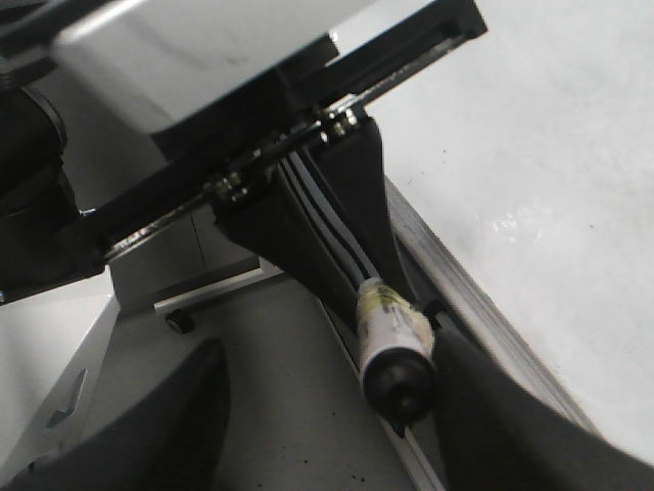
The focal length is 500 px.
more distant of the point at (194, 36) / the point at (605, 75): point at (605, 75)
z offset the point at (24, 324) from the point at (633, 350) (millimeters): 168
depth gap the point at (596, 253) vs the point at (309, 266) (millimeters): 85
